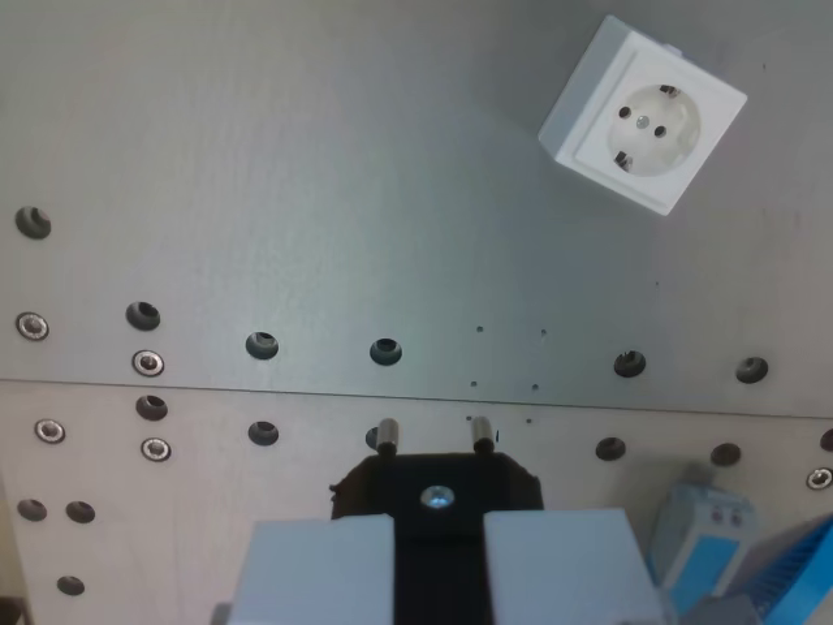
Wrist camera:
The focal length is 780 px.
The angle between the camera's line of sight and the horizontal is 63 degrees.
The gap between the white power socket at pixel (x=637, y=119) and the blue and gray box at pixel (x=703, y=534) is 0.192 metres.
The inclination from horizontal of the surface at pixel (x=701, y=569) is 3 degrees.
